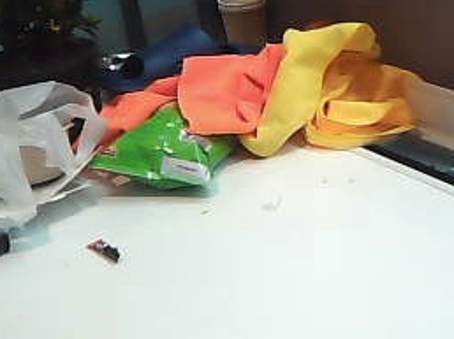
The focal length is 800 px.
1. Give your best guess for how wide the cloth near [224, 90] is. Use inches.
Approximately 4.4 in
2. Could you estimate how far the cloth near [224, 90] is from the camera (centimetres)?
Approximately 97.8 cm
